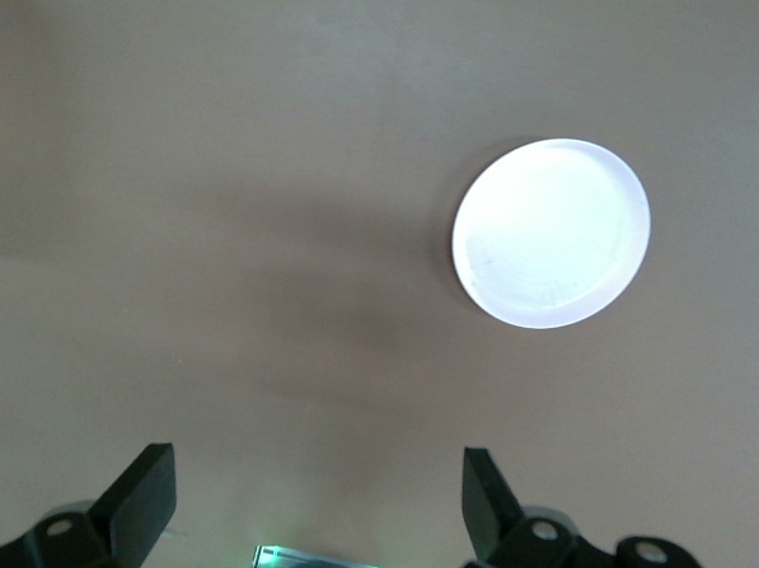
[request] Give the fingertip-relative position of the white plate at pixel <551, 239>, gripper frame. Use m. Answer in a sentence.
[reply] For the tool tip to get to the white plate at pixel <551, 239>, move it 0.21m to the right, 0.06m up and 0.33m forward.
